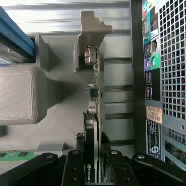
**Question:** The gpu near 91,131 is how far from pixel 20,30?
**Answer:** I'd say 11 centimetres.

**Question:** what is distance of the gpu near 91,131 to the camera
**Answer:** 13 centimetres from the camera.

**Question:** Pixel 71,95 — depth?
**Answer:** Approximately 21 centimetres.

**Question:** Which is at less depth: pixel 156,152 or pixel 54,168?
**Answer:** It's pixel 54,168.

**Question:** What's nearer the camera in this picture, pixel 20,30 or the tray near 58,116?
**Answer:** Pixel 20,30 is closer.

